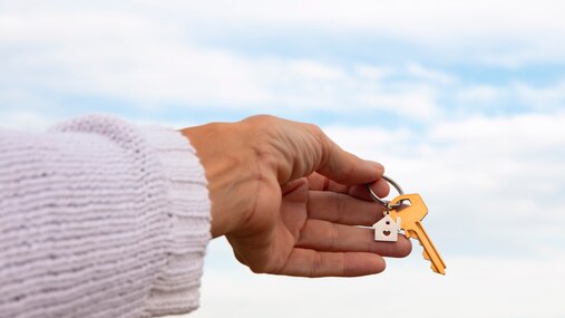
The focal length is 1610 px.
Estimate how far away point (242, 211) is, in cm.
85.1
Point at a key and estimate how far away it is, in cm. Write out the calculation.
Location: (416, 227)
Opposite edges: (400, 195), (441, 273)
Apparent size = √((441 − 400)² + (273 − 195)²) = 88 px
Actual size ≈ 5.8 cm
Distance from the camera = focal length × actual size ÷ apparent size = 1610 × 5.8 ÷ 88 = 106.1 cm
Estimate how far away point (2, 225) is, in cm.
72.4
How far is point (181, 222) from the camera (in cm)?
79.1
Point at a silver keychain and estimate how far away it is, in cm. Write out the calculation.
Location: (387, 221)
Opposite edges: (386, 176), (387, 241)
Apparent size = √((387 − 386)² + (241 − 176)²) = 65 px
Actual size ≈ 4.2 cm
Distance from the camera = focal length × actual size ÷ apparent size = 1610 × 4.2 ÷ 65 = 104.0 cm
